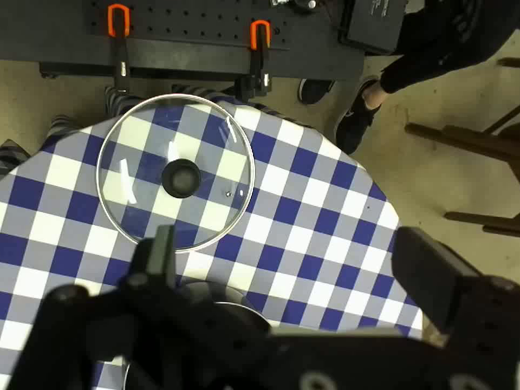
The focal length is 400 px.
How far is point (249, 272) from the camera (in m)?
0.681
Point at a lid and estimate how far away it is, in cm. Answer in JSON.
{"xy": [175, 164], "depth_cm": 59.5}
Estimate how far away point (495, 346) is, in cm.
8.6
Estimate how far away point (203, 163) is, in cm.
62.8
